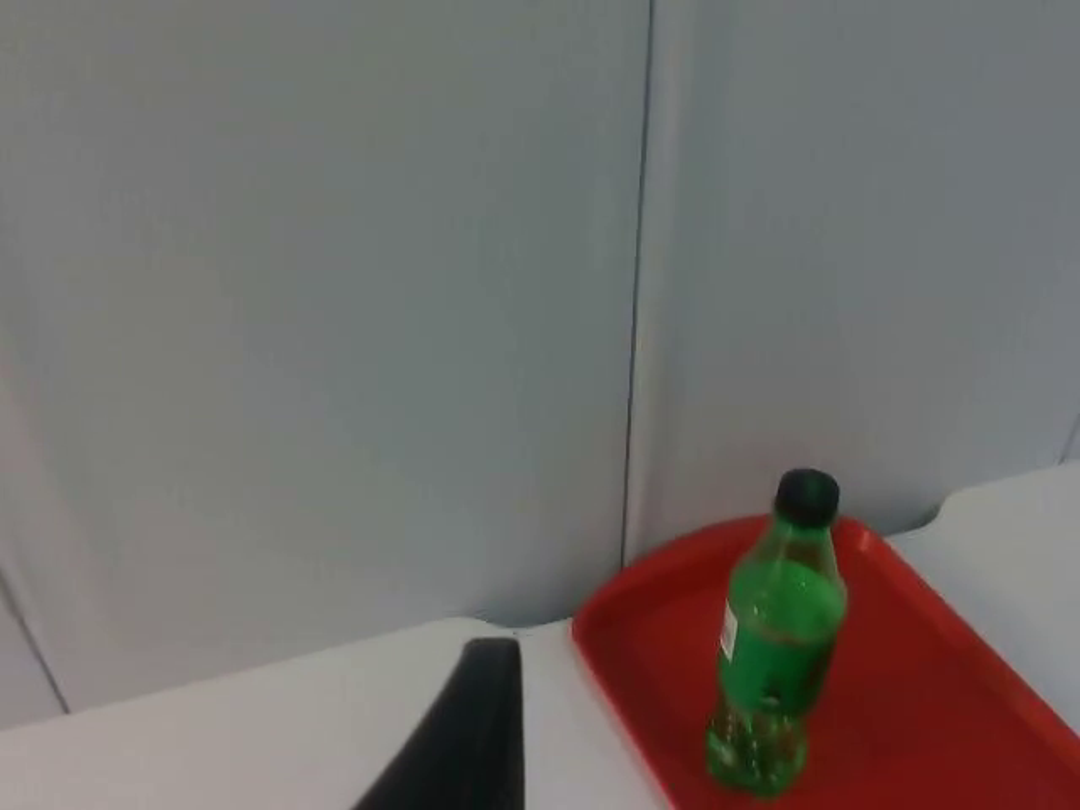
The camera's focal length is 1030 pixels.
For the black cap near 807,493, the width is 30 mm.
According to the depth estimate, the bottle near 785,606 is 539 mm from the camera.
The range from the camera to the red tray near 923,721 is 687 mm.
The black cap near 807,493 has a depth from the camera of 507 mm.
